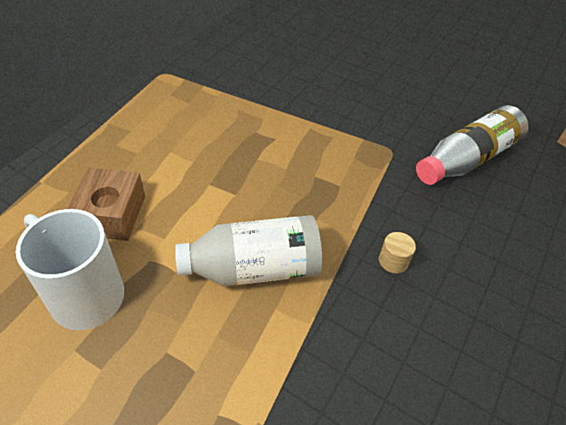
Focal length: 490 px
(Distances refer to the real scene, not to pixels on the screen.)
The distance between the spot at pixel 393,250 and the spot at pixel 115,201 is 29.2cm.
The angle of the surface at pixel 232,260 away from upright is 43°.
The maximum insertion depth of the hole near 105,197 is 1.3cm.
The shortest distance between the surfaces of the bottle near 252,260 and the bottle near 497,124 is 16.1cm.
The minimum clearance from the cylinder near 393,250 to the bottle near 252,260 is 7.0cm.
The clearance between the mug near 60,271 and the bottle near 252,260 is 5.5cm.
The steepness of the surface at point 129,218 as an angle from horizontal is 90°.
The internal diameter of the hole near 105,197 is 2.9cm.
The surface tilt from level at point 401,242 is 0°.
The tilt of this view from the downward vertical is 40°.
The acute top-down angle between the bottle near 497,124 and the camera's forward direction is 50°.
